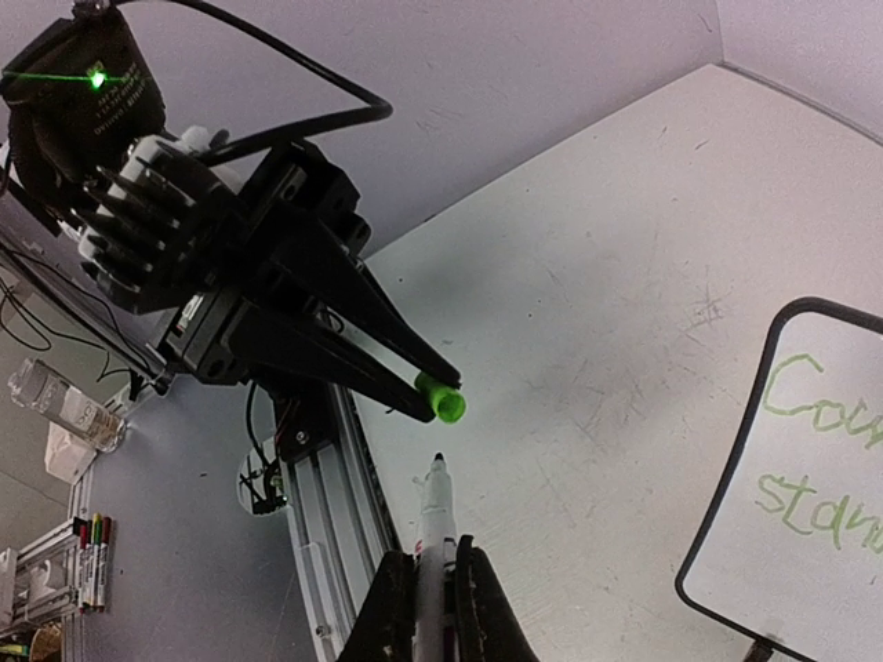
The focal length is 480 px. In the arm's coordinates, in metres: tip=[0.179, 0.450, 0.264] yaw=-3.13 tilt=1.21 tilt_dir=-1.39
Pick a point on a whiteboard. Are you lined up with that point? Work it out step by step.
Whiteboard: pixel (814, 552)
Going straight down, the gripper lands at: (588, 630)
Error right in the picture ≈ 0.137 m
Error up in the picture ≈ 0.002 m
Picture right, in the arm's axes = (cos(yaw), sin(yaw)) = (cos(-3.13), sin(-3.13)) = (-1.000, -0.012)
Picture up, in the arm's axes = (-sin(yaw), cos(yaw)) = (0.012, -1.000)
Move = error right × picture right + error up × picture up = 0.137 × (-1.000, -0.012) + 0.002 × (0.012, -1.000) = (-0.137, -0.004) m
New position = tip + move = (0.179, 0.450) + (-0.137, -0.004) = (0.042, 0.446) m
Distance to move = √((-0.137)² + (-0.004)²) = 0.137 m
Lined up (within 0.02 m)? 0.137 ≥ 0.02, so no
